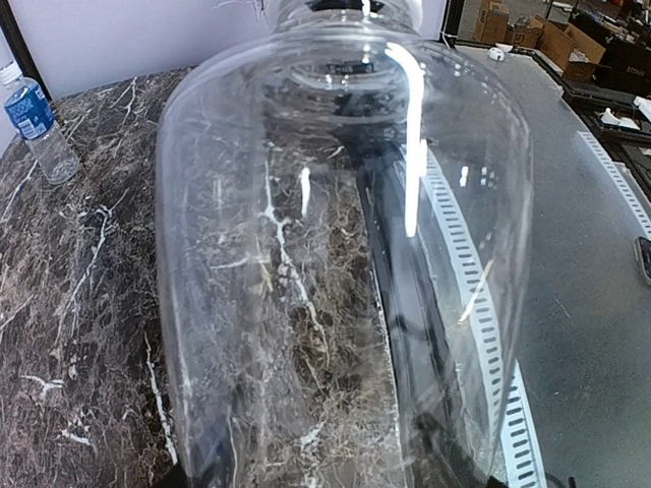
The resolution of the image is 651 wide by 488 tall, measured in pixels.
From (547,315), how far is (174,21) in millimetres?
833

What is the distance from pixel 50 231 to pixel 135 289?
7.68 inches

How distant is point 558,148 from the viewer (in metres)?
0.481

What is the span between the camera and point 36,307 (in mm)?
330

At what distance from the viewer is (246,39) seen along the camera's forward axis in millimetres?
661

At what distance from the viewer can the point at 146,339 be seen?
1.037ft

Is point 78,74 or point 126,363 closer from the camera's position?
point 126,363

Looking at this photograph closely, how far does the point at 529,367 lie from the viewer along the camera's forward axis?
11.48 inches

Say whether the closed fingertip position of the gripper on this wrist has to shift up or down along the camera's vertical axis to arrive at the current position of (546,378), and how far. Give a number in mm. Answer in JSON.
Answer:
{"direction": "down", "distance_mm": 82}

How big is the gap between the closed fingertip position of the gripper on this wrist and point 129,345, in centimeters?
29.6

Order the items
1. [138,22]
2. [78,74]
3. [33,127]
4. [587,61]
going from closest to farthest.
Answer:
[33,127], [138,22], [78,74], [587,61]

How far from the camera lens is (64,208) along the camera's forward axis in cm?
41.7

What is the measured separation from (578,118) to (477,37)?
8.278 ft

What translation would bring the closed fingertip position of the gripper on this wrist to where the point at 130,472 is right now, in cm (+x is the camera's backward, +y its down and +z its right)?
(-14.8, 15.4, -17.2)

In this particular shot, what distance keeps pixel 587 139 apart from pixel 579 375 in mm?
468

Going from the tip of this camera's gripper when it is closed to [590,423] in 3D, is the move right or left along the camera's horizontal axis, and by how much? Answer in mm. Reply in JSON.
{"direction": "right", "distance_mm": 279}

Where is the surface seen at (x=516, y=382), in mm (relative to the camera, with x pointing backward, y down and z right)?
(-284, 135, 194)

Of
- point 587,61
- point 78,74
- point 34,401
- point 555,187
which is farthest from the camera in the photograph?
point 587,61

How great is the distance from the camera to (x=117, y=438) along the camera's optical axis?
0.844 ft

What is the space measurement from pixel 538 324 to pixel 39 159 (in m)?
0.691

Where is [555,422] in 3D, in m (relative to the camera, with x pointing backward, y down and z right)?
(-0.256, 0.175, 0.235)

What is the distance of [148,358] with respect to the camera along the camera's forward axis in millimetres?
305

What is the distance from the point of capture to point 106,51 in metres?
0.621

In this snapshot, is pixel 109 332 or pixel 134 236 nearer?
pixel 109 332

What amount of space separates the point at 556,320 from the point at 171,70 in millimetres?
786

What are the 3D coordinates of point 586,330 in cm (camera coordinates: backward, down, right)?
(-30.7, 9.9, 30.6)

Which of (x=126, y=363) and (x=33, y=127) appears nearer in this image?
(x=126, y=363)
